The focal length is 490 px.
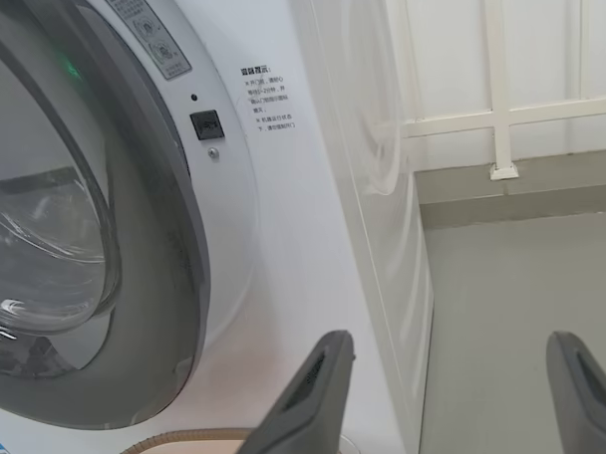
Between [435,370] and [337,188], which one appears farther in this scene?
[435,370]

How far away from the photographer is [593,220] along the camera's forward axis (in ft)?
3.543

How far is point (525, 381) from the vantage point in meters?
0.679

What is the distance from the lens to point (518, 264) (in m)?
0.991

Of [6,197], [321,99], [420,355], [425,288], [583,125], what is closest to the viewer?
[321,99]

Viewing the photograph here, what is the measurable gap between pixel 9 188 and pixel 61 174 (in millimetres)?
76

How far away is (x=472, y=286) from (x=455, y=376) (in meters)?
0.280

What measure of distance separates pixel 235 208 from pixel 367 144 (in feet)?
0.532

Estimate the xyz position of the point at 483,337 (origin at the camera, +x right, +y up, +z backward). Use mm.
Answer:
(306, -188, -804)

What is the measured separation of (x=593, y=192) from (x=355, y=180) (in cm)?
90.2

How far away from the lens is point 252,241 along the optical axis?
18.67 inches

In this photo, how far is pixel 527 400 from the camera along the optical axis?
2.111 ft

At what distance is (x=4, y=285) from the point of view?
22.68 inches

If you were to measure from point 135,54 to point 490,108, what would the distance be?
3.325 feet

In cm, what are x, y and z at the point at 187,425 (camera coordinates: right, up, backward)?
(-13.6, -23.4, -59.9)

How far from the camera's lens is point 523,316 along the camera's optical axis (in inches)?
32.47

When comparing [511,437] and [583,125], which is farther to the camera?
[583,125]

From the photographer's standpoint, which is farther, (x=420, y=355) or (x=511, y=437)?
(x=420, y=355)

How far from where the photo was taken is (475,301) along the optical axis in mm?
914

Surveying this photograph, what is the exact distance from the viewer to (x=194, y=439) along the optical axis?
0.590m

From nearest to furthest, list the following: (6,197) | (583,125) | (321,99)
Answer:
(321,99), (6,197), (583,125)

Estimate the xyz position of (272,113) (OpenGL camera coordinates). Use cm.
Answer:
(-2.1, 8.4, -40.8)

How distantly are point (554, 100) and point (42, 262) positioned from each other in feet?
4.028
